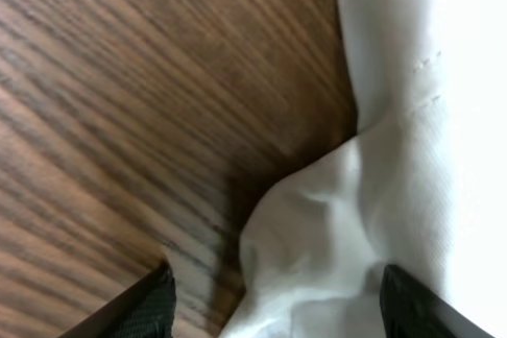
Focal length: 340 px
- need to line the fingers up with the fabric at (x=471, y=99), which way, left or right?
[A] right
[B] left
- A
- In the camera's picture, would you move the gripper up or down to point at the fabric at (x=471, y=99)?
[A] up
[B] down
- A
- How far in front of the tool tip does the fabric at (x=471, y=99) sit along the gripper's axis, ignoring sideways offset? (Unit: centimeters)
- 2.0 cm
